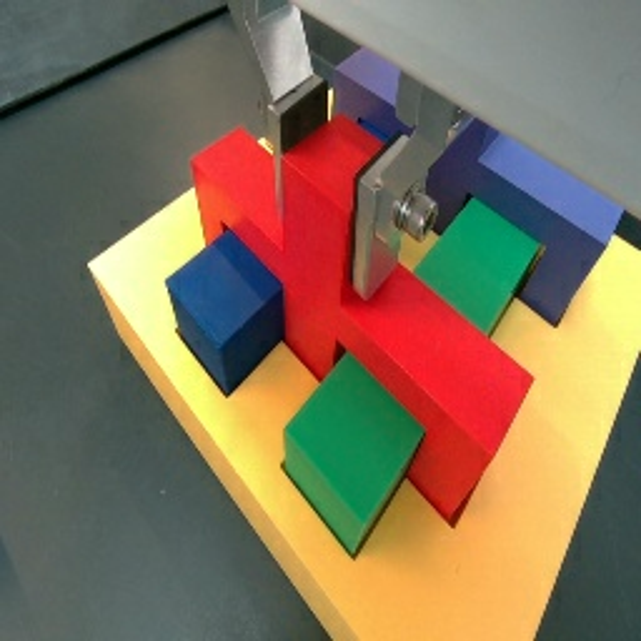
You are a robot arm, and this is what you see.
(1) Quick check: how far is point column 492, row 146 from point column 254, row 366? Give it in cm. Reply in plain English.
Solution: Roughly 14.6 cm.
(2) Camera-to-point column 254, row 366 range? Give it in cm. Reply in plain English.
Solution: About 18.0 cm from the camera.
(3) How much distance separates the camera from point column 434, row 446? Give it in cm. Reply in plain English.
Solution: Roughly 13.8 cm.
